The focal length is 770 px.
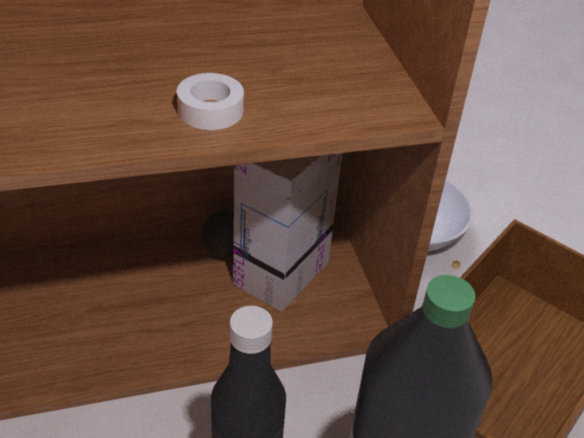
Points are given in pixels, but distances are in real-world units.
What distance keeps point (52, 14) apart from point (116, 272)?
29.7cm

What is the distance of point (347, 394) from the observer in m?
0.783

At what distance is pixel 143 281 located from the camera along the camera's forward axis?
865 millimetres

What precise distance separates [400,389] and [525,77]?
0.897 metres

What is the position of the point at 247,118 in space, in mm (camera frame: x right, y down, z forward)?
(-36, -82, 626)

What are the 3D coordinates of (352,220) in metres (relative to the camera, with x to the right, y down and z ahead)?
(0.072, 0.002, 0.912)

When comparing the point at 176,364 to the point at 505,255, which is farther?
the point at 505,255

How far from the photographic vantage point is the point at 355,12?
2.534 feet

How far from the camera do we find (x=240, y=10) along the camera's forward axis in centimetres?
75.4

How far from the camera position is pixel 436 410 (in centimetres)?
49.0

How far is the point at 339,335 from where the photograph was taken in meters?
0.823

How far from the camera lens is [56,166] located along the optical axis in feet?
1.863

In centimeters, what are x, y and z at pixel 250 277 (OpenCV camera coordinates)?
(-4.5, 6.4, 84.0)

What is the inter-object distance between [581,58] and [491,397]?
765 mm

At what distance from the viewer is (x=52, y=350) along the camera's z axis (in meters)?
0.788

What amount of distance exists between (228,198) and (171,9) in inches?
10.01

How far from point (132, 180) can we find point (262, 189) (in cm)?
18.9

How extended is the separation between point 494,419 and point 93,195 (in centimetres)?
49.0

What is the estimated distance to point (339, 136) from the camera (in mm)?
616

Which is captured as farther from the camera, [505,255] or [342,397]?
[505,255]
